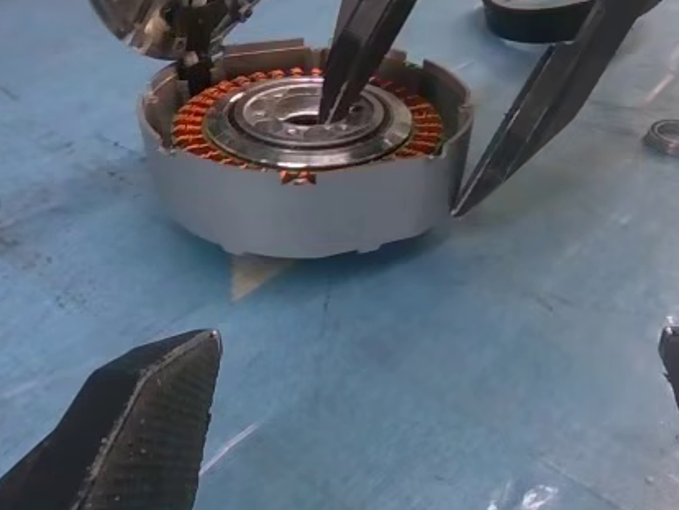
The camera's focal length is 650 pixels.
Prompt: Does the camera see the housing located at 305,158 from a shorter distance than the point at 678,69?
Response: yes

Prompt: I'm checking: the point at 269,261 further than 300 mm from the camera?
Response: no

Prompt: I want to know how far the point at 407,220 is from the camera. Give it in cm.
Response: 16.6 cm

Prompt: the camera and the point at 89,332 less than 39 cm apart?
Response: yes

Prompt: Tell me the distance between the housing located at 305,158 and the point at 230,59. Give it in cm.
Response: 5.9 cm

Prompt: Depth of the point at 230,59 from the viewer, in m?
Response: 0.206 m

